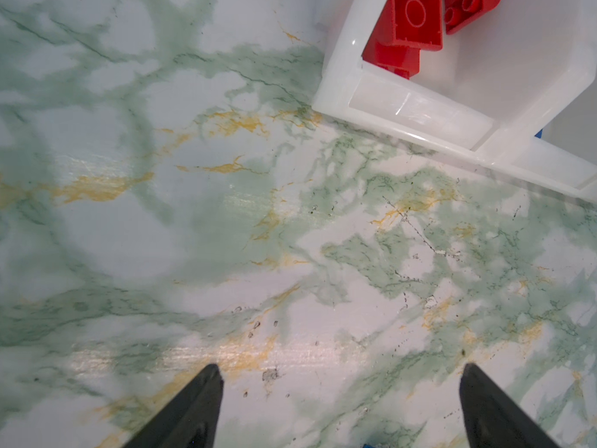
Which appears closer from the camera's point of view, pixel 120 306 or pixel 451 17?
pixel 120 306

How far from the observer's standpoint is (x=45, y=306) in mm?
145

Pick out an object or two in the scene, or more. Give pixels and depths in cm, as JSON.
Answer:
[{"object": "table", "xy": [131, 242], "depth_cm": 15.1}]

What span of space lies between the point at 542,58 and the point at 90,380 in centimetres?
27.2

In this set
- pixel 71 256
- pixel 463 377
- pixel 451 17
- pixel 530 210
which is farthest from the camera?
pixel 530 210

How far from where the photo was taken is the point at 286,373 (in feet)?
0.592

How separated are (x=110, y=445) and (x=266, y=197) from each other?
135 millimetres

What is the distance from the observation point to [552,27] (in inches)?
5.18

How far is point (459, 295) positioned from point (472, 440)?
0.155 meters

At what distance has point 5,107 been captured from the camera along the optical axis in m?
0.134

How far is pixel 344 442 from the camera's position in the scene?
0.646 feet

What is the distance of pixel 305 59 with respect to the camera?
0.165 metres

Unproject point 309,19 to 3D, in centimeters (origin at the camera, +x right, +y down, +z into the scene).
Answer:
(0.7, -11.0, 16.3)

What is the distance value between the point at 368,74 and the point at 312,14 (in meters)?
0.066

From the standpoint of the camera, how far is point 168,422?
75 mm

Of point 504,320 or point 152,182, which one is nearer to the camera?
point 152,182

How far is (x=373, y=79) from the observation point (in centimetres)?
12.9

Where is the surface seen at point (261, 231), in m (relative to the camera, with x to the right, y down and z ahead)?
(-0.019, 0.003, 0.168)
